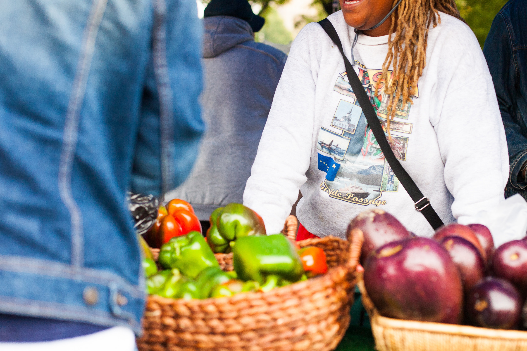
Prompt: what is distance between the green bell pepper seen at (267, 259) and the purple eggplant seen at (415, 281)
Response: Somewhere around 0.24 metres.

Prompt: what is distance between the surface at (126, 128) and the surface at (377, 87)
Response: Somewhere around 0.77 metres.

Prompt: what is distance between the surface at (515, 17) and the surface at (439, 69)
Response: Somewhere around 0.70 metres.

Prompt: Is the purple eggplant seen at (415, 281) less than 0.5 metres away from where the picture was taken?
Response: No.

Prompt: If I'm looking through this camera, how far away is the surface at (126, 128)?
Response: Looks like 1.08 metres.

Prompt: Quick one: depth of the green bell pepper seen at (267, 259)?
Response: 1.29 metres, roughly.

